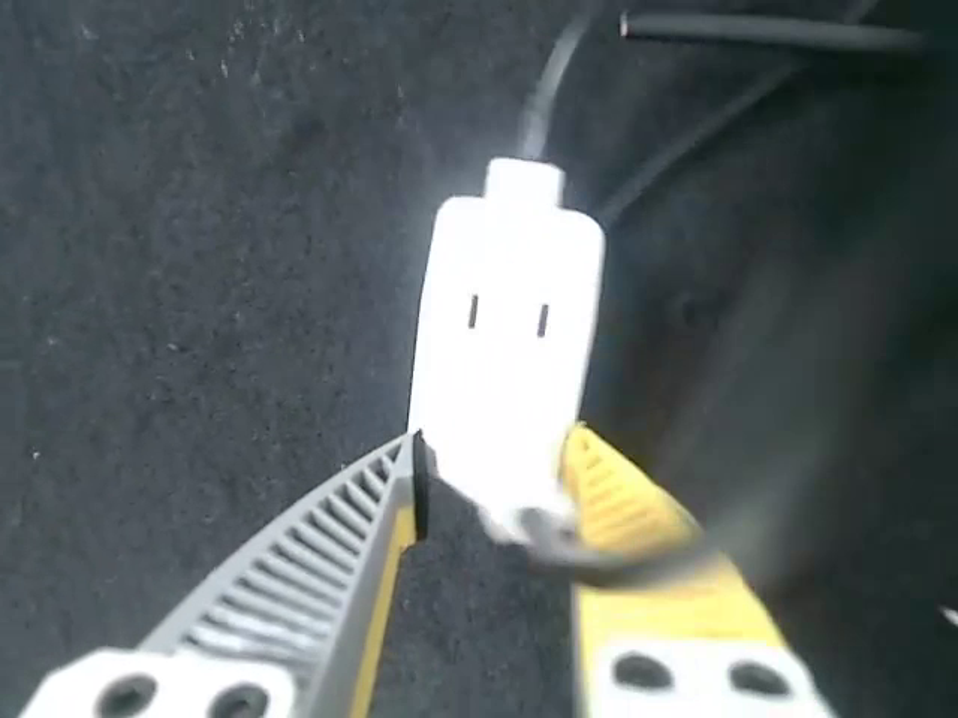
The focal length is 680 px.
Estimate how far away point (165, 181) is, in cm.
15.7
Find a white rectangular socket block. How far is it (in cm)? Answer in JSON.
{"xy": [514, 272], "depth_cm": 11.2}
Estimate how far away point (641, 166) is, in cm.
13.5
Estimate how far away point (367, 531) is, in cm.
9.8
